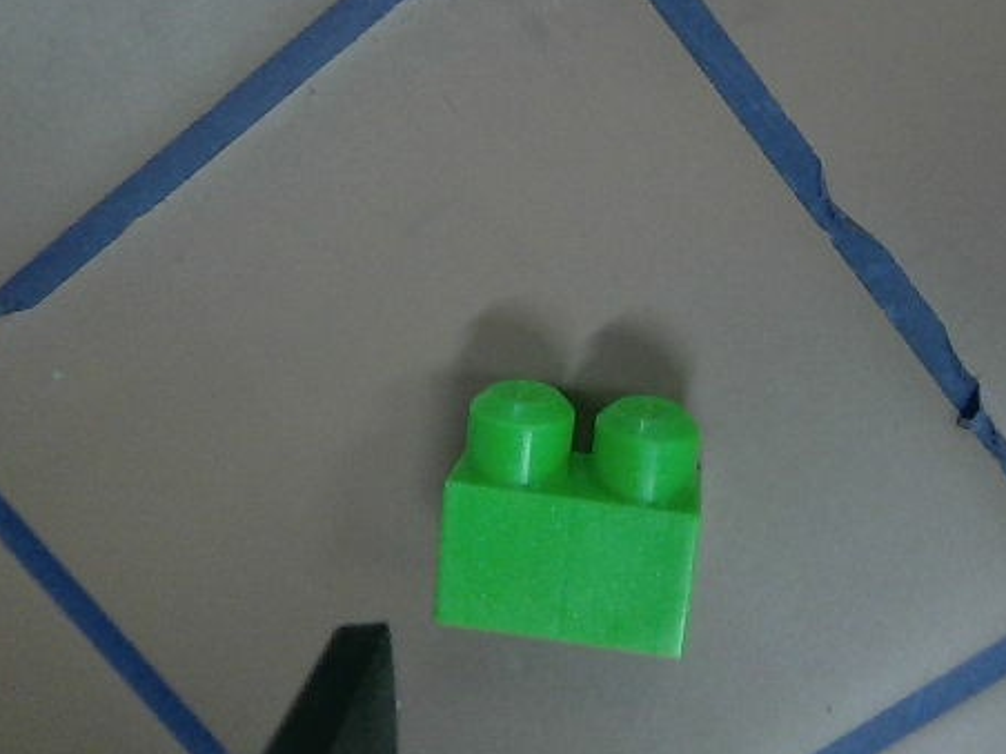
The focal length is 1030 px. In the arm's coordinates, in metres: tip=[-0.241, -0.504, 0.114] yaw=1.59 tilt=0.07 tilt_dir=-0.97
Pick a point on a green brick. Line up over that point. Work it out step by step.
Green brick: at (568, 546)
Spot straight below the gripper: (700, 458)
Error right in the picture ≈ -0.032 m
Error up in the picture ≈ -0.018 m
Picture right, in the arm's axes = (cos(yaw), sin(yaw)) = (cos(1.59), sin(1.59)) = (-0.019, 1.000)
Picture up, in the arm's axes = (-sin(yaw), cos(yaw)) = (-1.000, -0.019)
Move = error right · picture right + error up · picture up = -0.032 · (-0.019, 1.000) + (-0.018) · (-1.000, -0.019) = (0.019, -0.032) m
Goal = tip + move = (-0.241, -0.504) + (0.019, -0.032) = (-0.222, -0.536) m
Length of the move = √(0.019² + (-0.032)²) = 0.037 m
Lined up to begin with (within 0.02 m)? 0.037 ≥ 0.02, so no
